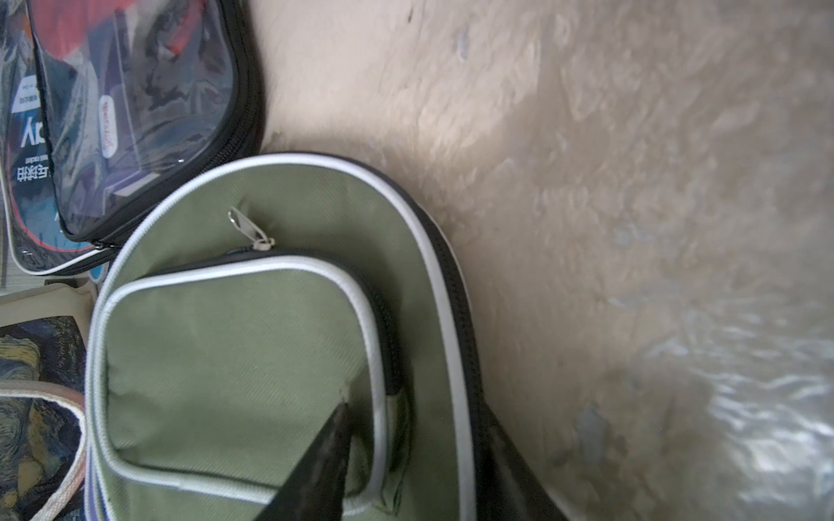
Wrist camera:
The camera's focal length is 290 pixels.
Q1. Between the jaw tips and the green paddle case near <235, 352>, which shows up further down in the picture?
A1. the jaw tips

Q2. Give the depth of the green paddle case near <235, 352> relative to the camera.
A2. 4.1 inches

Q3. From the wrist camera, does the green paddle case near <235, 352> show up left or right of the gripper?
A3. left

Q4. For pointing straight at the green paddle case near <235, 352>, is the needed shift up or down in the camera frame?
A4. up

